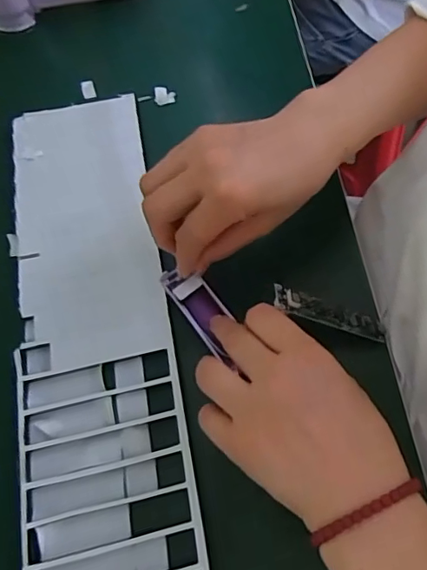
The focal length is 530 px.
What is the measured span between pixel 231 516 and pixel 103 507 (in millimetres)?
83

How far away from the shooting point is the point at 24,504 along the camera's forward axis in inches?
15.04

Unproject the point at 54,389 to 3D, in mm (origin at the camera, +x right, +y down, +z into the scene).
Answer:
(-107, 71, 409)

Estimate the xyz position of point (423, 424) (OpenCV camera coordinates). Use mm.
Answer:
(143, 93, 345)

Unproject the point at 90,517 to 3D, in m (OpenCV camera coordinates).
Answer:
(-0.073, 0.145, 0.373)

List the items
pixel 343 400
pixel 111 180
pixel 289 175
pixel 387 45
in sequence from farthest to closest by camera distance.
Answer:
pixel 111 180, pixel 387 45, pixel 289 175, pixel 343 400

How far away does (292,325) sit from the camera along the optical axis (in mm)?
316

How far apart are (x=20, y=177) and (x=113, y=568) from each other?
0.994 feet

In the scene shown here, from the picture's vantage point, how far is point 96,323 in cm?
41.5

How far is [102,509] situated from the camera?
1.223 ft

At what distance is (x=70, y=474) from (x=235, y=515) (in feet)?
0.371

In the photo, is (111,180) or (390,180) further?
(111,180)

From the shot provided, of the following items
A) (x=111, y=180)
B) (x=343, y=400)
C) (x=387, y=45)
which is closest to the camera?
(x=343, y=400)

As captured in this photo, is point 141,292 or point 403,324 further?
point 141,292

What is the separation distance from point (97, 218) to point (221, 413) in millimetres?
211

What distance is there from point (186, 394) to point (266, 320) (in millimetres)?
96

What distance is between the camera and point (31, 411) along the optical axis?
40.3 cm

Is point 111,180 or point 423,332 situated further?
point 111,180

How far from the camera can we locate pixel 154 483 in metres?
0.371

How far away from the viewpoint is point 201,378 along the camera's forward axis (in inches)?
13.11

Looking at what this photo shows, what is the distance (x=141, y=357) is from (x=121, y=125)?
0.210m

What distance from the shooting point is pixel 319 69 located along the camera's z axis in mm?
773

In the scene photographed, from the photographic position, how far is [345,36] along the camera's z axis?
73.5 cm
